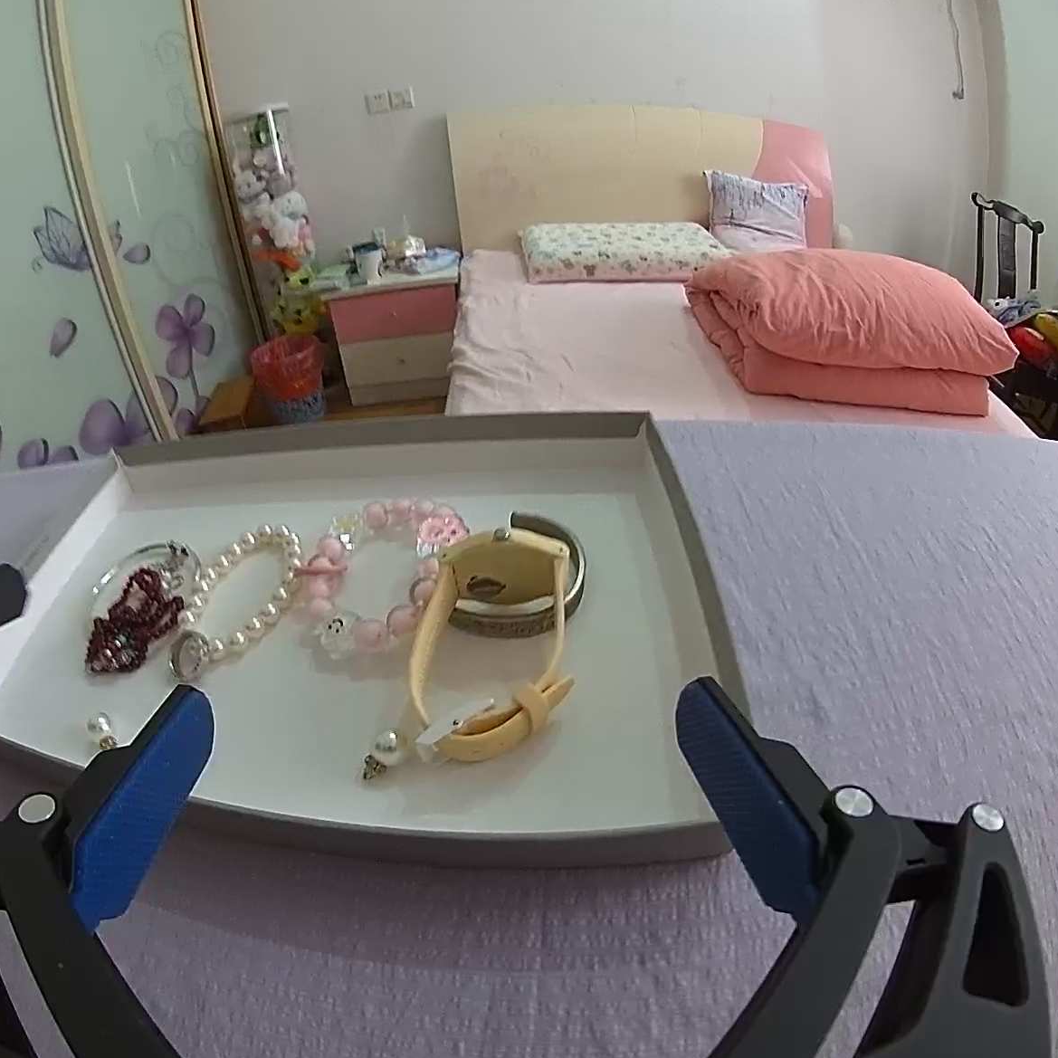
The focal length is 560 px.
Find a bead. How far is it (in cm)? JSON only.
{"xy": [404, 614], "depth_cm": 20.2}
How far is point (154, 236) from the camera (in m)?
1.40
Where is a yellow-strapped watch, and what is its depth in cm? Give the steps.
Position in the image: (509, 557)
Opposite edges: (413, 641), (565, 697)
Size in the image = √((565 - 413)² + (697 - 641)²) = 162 px
Actual size ≈ 5.3 cm
Distance = focal length · actual size / size in the image = 560 · 5.3 / 162 = 18.3 cm
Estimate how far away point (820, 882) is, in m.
0.05
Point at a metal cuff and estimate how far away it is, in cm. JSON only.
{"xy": [529, 618], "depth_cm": 20.3}
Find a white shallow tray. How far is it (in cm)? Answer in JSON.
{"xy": [600, 790], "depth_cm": 15.5}
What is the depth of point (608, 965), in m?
0.11
